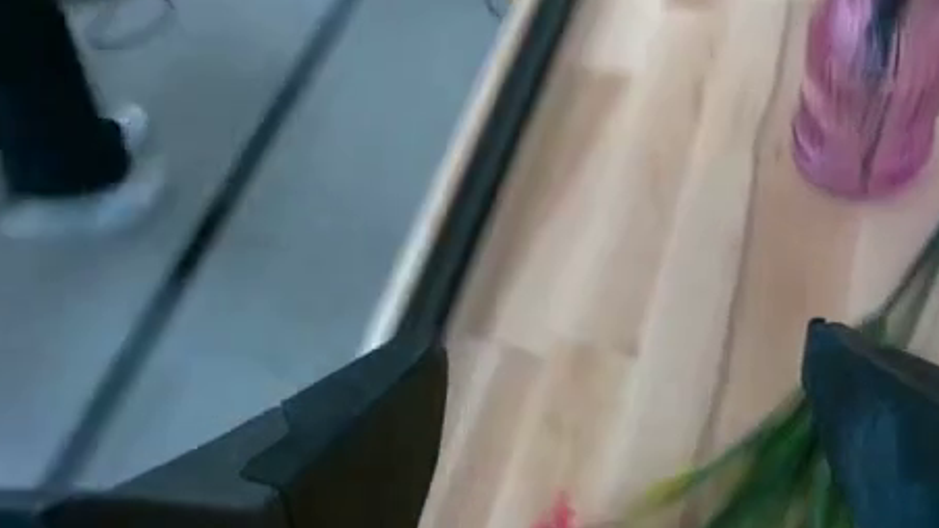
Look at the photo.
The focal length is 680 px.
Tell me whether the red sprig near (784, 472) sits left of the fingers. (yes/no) no
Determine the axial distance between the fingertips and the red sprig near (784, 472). around 0.118 m
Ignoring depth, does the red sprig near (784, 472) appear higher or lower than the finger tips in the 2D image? lower
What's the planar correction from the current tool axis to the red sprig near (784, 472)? 0.074 m right / 0.123 m down
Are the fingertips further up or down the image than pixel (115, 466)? up
